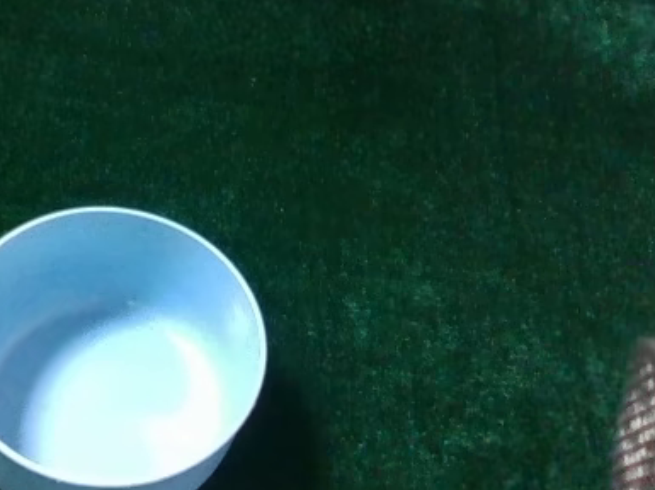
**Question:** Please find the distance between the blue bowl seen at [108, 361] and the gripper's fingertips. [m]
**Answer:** 0.307 m.

